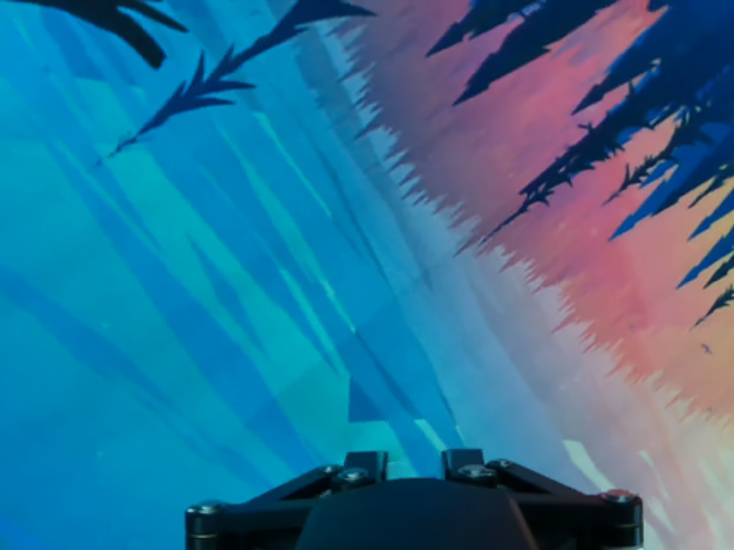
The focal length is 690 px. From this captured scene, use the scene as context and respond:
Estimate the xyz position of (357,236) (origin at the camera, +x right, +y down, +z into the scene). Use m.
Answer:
(-0.004, -0.015, 0.265)

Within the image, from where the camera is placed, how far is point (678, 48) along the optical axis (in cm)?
29.3

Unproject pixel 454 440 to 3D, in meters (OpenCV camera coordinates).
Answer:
(0.038, 0.073, 0.299)

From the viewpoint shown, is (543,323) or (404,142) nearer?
(404,142)

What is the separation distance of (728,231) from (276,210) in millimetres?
219

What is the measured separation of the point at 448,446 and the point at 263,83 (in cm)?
16.7

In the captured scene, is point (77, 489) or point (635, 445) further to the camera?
point (635, 445)

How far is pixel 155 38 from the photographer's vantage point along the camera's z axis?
23.0 centimetres

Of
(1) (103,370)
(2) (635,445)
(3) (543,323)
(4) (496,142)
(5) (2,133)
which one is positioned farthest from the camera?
(2) (635,445)

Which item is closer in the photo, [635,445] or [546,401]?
[546,401]

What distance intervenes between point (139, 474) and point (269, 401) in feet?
0.171

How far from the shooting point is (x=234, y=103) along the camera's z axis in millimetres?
241

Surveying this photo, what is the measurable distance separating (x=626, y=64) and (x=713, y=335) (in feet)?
0.471

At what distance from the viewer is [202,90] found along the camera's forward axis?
0.779 ft

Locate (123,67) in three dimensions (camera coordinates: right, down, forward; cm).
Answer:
(-7.8, -6.6, 22.9)

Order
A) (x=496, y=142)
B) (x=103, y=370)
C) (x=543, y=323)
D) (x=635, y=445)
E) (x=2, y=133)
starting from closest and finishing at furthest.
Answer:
(x=2, y=133) → (x=103, y=370) → (x=496, y=142) → (x=543, y=323) → (x=635, y=445)

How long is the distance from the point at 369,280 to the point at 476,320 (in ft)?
0.172

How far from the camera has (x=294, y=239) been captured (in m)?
0.257

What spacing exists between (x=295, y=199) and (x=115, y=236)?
0.062 meters

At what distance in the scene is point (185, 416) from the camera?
10.18 inches

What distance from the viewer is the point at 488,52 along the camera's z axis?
26.6 cm

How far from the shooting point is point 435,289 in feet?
0.919

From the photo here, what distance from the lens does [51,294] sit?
236 mm
